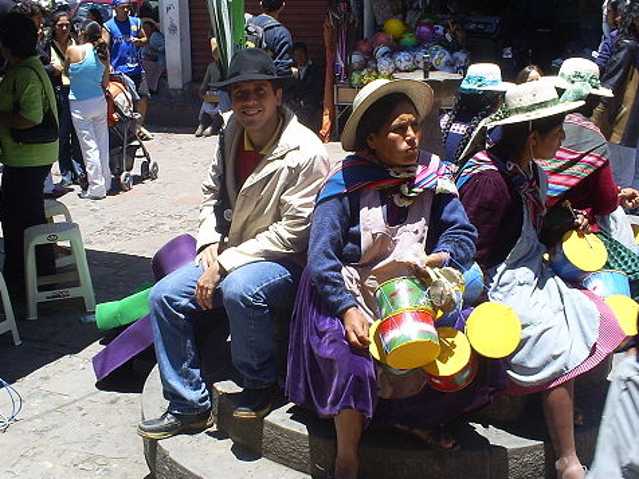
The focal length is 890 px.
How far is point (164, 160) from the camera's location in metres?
10.8

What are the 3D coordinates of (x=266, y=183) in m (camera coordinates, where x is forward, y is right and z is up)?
(3.78, -0.23, 0.24)

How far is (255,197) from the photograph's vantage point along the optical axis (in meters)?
3.80

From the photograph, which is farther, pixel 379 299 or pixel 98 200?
pixel 98 200

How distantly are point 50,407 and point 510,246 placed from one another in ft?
8.52

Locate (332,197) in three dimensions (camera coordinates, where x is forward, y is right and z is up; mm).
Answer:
(3337, 48, 157)

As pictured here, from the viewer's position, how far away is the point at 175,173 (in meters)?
10.1

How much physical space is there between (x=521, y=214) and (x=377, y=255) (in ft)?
1.99

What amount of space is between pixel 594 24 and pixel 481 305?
1081 centimetres

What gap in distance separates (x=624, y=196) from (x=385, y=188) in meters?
1.68

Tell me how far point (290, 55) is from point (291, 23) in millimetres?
3644

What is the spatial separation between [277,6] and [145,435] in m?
6.29

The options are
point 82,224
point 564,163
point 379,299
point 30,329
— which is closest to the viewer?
point 379,299

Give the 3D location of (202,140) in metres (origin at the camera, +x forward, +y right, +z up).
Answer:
(12.04, -1.61, 1.36)

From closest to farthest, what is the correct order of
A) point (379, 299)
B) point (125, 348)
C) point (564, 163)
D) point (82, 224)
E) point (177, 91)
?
1. point (379, 299)
2. point (564, 163)
3. point (125, 348)
4. point (82, 224)
5. point (177, 91)

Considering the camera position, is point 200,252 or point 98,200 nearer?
point 200,252

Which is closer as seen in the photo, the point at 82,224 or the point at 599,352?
the point at 599,352

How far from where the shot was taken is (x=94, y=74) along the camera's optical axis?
8565 mm

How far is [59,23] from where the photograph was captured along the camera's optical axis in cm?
854

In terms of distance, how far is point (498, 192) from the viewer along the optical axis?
341cm

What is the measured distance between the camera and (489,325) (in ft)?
10.4

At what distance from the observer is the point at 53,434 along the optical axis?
4371 mm

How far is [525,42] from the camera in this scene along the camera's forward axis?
12.1 m
